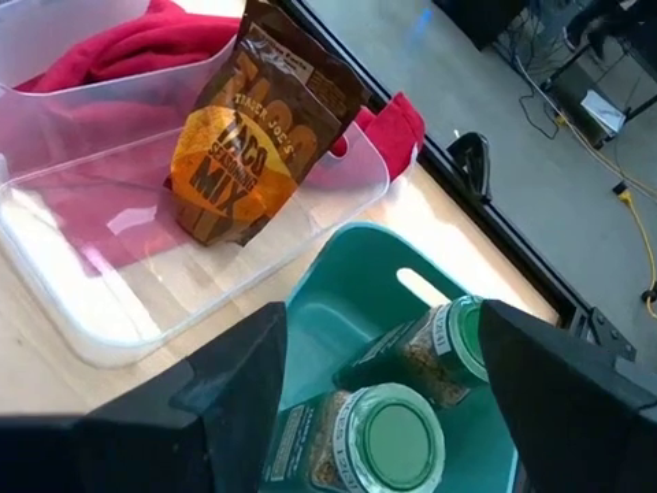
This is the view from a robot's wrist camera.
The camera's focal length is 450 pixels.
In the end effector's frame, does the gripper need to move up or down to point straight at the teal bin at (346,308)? down
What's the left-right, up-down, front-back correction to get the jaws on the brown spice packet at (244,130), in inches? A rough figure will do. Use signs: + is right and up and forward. (-3, +1, +6)
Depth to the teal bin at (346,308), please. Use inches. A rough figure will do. 12
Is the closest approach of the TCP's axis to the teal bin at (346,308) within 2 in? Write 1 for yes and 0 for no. 0
